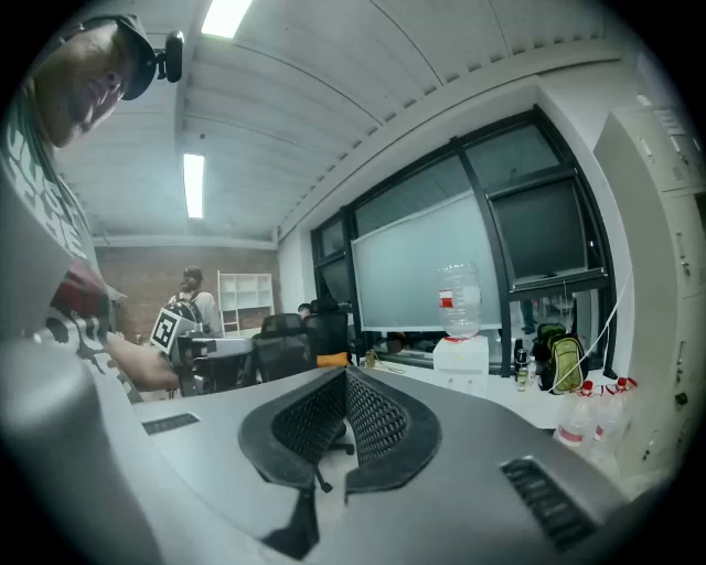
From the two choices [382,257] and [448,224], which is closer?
[448,224]

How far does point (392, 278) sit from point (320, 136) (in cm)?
169.1

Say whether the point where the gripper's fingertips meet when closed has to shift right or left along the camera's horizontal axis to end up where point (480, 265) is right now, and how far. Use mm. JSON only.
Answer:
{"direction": "right", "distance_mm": 1072}

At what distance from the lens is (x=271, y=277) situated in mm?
3212

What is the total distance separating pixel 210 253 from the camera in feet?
8.032

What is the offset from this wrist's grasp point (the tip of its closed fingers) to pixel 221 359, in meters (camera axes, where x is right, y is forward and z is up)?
(-0.195, 0.097, -0.062)

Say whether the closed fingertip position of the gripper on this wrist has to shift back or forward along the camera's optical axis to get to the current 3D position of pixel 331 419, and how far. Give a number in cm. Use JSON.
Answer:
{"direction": "back", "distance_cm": 2.1}

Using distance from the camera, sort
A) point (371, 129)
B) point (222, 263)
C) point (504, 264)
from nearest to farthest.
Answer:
point (504, 264) → point (371, 129) → point (222, 263)

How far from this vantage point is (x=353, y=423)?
8.8 cm

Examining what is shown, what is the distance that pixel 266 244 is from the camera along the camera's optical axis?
3.081 m

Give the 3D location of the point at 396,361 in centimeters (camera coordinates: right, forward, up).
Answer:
(52.1, 185.7, -92.6)

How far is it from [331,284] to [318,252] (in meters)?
0.644

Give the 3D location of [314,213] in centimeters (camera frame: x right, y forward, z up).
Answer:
(-58.1, 240.1, 107.7)

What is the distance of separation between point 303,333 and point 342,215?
1738 millimetres

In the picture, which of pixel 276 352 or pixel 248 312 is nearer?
pixel 276 352

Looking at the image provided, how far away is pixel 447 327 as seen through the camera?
856 mm

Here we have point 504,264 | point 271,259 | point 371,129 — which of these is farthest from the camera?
point 271,259

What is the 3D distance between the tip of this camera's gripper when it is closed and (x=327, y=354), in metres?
1.761

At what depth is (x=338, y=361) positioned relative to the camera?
1613mm

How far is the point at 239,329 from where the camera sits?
263.3cm

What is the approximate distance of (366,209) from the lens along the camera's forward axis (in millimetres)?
2159

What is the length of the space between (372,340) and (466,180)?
2.169 m

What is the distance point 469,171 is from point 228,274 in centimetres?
363.5

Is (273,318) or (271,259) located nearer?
(273,318)

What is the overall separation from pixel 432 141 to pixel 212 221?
3327mm

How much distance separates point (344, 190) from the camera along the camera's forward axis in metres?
1.927

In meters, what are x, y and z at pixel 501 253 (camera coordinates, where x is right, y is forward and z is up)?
(1.123, 1.008, 0.233)
